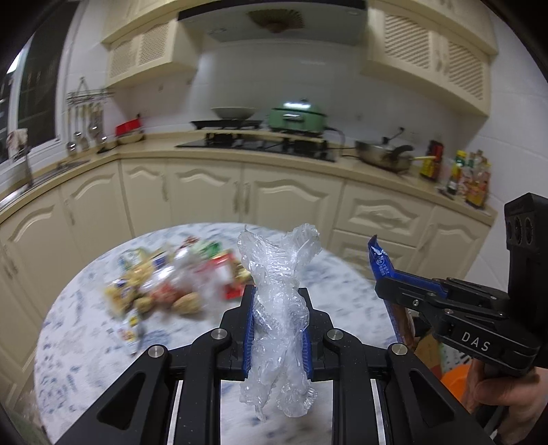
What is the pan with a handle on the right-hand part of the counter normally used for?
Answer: It is normally used for cooking food on a stove.
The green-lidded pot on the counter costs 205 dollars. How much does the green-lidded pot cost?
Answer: The green-lidded pot costs 205 dollars.
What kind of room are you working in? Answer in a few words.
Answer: A kitchen.
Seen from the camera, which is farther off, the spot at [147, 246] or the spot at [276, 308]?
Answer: spot at [147, 246]
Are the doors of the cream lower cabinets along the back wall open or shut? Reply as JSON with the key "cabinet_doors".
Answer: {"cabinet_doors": "shut"}
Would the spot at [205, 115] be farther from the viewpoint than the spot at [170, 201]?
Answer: Yes
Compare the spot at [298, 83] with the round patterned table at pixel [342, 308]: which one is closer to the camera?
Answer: round patterned table at pixel [342, 308]
